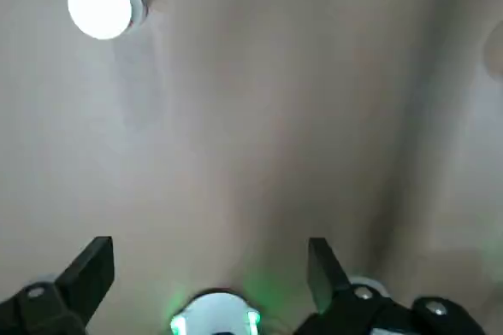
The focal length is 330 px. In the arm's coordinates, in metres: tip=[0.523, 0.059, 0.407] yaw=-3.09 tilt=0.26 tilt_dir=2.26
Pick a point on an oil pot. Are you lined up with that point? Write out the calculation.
Oil pot: pixel (102, 6)
Spot straight below the gripper: (189, 83)
Offset right in the picture ~ -0.084 m
Offset up in the picture ~ 0.112 m
Picture right, in the arm's axes = (cos(yaw), sin(yaw)) = (cos(-3.09), sin(-3.09)) = (-0.999, -0.052)
Picture up, in the arm's axes = (-sin(yaw), cos(yaw)) = (0.052, -0.999)
Move = offset right * picture right + offset up * picture up = -0.084 * (-0.999, -0.052) + 0.112 * (0.052, -0.999) = (0.090, -0.108) m
Goal = tip + move = (0.523, 0.059) + (0.090, -0.108) = (0.613, -0.049) m
Distance to move = sqrt(0.090**2 + (-0.108)**2) = 0.141 m
Lined up (within 0.02 m)? 0.141 >= 0.02, so no
